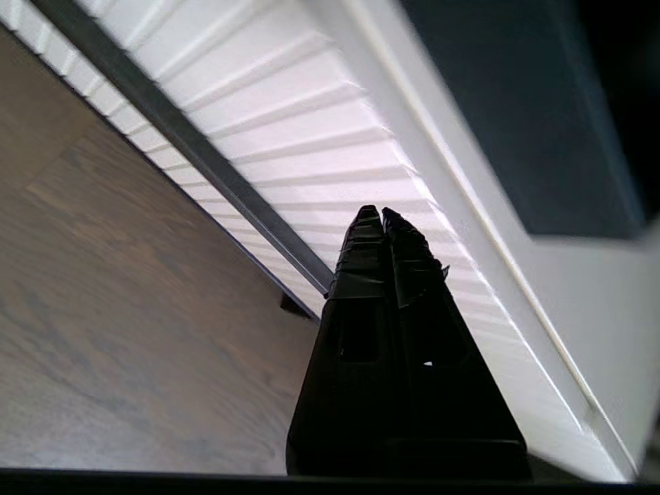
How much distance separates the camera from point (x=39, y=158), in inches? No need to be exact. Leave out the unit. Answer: 18
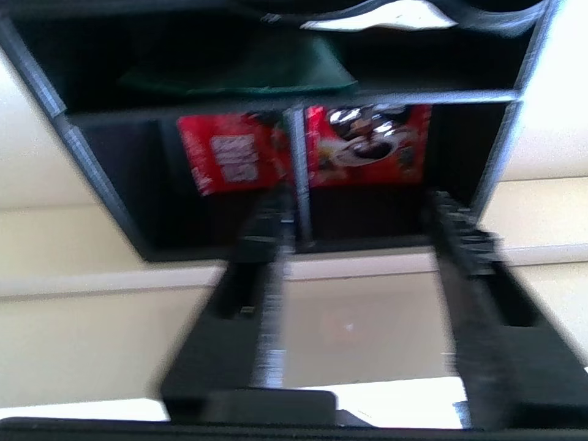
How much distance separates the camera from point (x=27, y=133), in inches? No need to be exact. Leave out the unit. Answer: 9
